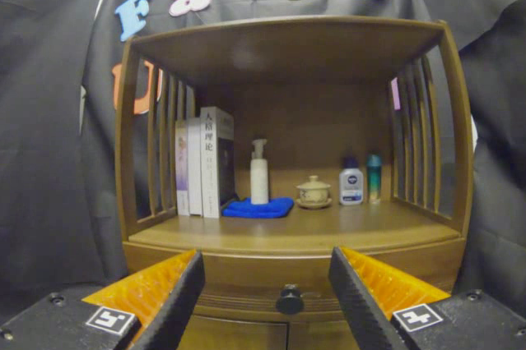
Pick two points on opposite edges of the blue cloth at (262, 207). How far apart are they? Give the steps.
Physical size: about 14.6 cm
Endpoints: (225, 209), (291, 207)
Size in the image = sqrt((291 - 225)^2 + (209 - 207)^2) = 66 px
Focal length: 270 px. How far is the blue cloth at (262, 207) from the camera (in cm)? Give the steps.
Depth = focal length * physical size / size in the image = 270 * 14.6 / 66 = 59.7 cm
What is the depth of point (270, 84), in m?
0.685
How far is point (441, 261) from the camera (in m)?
0.306
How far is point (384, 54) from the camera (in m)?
0.481
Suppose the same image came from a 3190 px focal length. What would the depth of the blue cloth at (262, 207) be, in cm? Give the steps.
Depth = focal length * physical size / size in the image = 3190 * 14.6 / 66 = 705.7 cm
